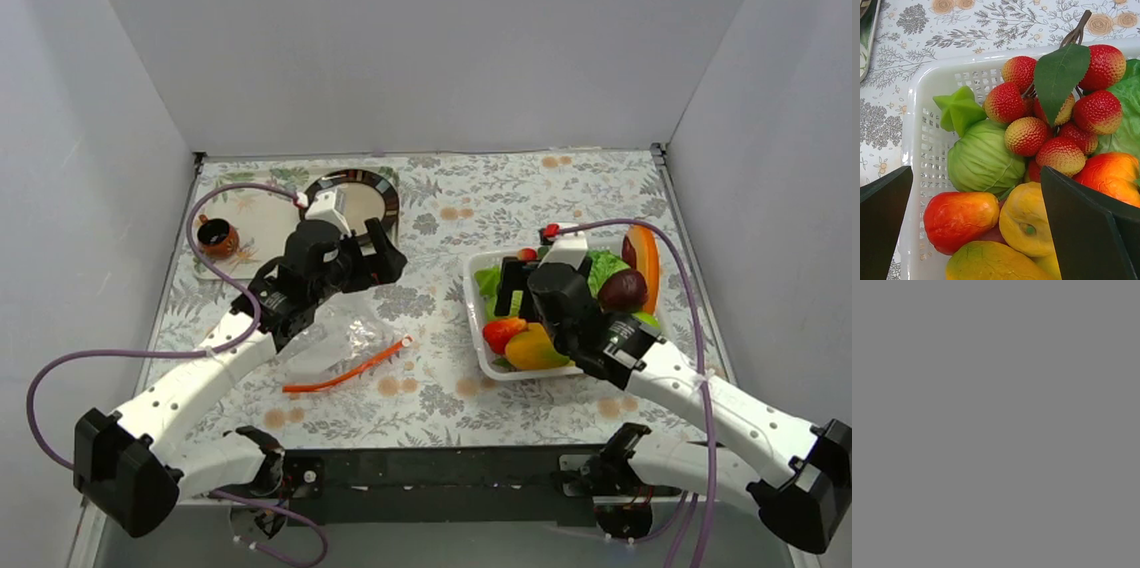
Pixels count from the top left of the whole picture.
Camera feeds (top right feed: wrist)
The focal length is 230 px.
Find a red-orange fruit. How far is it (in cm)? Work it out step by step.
Position in the image: (960, 219)
Edge pixels: (927, 235), (993, 194)
Span in the image = √((993 - 927)² + (235 - 194)²) = 78 px
Real span ≈ 7.2 cm
Depth = focal length · real span / span in the image = 230 · 7.2 / 78 = 21.2 cm
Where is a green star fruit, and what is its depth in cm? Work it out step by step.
Position in the image: (960, 107)
Edge pixels: (940, 119), (979, 105)
Span in the image = √((979 - 940)² + (119 - 105)²) = 41 px
Real span ≈ 4.3 cm
Depth = focal length · real span / span in the image = 230 · 4.3 / 41 = 24.1 cm
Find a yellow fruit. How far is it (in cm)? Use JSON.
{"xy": [1027, 219], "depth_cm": 18.0}
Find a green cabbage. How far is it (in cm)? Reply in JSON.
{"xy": [983, 158], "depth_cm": 22.7}
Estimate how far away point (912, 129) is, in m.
0.246
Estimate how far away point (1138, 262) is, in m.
0.060
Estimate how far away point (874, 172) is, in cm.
35.1
